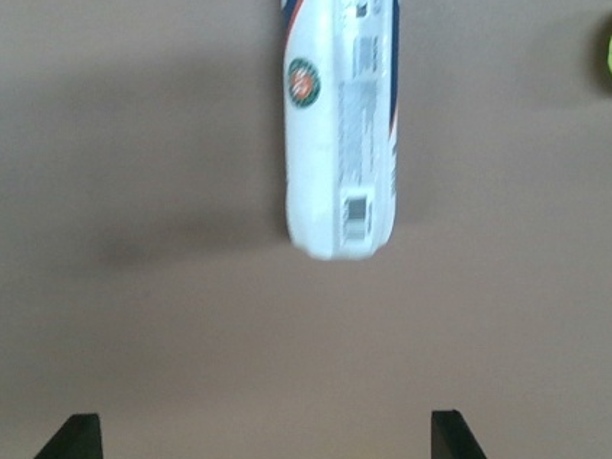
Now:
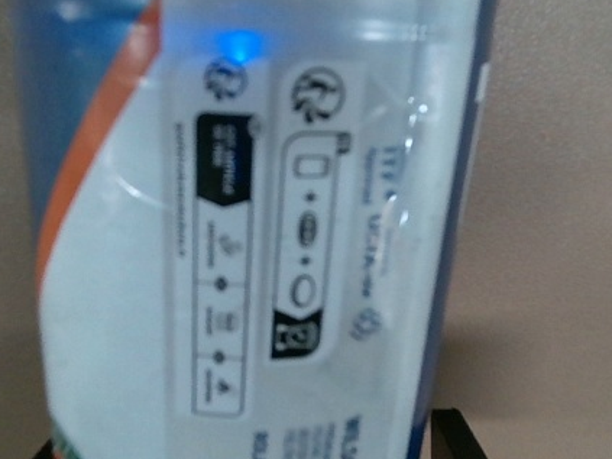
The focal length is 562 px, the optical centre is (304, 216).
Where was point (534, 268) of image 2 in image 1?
[446, 36]
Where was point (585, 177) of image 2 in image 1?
out of view
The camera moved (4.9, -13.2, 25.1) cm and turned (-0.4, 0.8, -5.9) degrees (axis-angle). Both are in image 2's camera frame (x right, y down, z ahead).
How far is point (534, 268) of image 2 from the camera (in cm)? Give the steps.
Match in image 1: (446, 36)
Lens distortion: small
Corrected for the turn = (446, 36) rotated by (0.4, -0.8, 5.9) degrees = (456, 47)
Parallax in y = 47 - 268 = -221 px
Pixels from centre = 47 - 216 = -169 px
Depth = (focal length * move down - pixels from centre * move ahead) / parallax = (562 * (-13.2) - (-169) * 25.1) / (-221) = (-7418.4 - (-4241.9)) / (-221) = -3176.5 / (-221) = 14.4 cm
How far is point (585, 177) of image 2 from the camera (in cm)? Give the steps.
Match in image 1: out of view, so can't triangulate
Estimated depth ~ 13.4 cm
